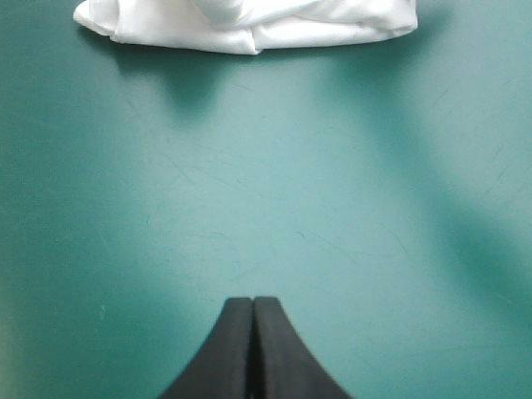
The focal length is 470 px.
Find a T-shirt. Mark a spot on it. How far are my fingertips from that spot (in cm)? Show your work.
Where the fingertips would meet: pixel (257, 330), depth ≈ 12.0 cm
T-shirt: pixel (245, 24), depth ≈ 36.4 cm
Forward = object depth − fingertip depth = 36.4 − 12.0 = 24.4 cm
Right of the fingertips ≈ -0.5 cm
Down from the fingertips ≈ -17.1 cm
Straight-line distance = √(forward² + right² + down²) = √(24.4² + (-0.5)² + (-17.1)²) = 29.8 cm
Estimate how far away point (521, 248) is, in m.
0.39
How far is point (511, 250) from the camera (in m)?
0.38
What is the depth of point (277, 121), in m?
0.37
